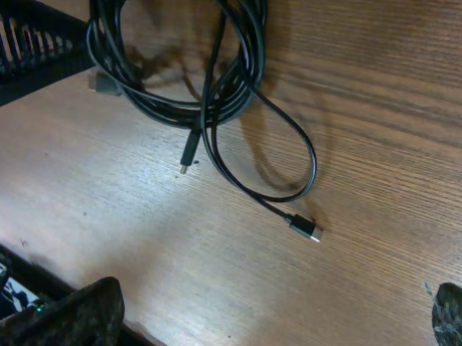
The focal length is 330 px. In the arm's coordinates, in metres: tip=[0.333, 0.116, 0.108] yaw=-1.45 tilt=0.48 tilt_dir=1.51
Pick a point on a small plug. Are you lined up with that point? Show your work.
Small plug: at (305, 227)
Where the gripper would land: (373, 176)
Error right in the image: about -0.040 m
Error up in the image: about -0.041 m
Image right, in the arm's axes = (cos(yaw), sin(yaw)) = (cos(-1.45), sin(-1.45)) = (0.121, -0.993)
Image up, in the arm's axes = (-sin(yaw), cos(yaw)) = (0.993, 0.121)
Move = error right * image right + error up * image up = -0.040 * (0.121, -0.993) + (-0.041) * (0.993, 0.121) = (-0.046, 0.035) m
Target = tip + move = (0.333, 0.116) + (-0.046, 0.035) = (0.287, 0.151) m
Distance to move = sqrt((-0.046)^2 + 0.035^2) = 0.058 m
Lined up (within 0.02 m)? 0.058 >= 0.02, so no
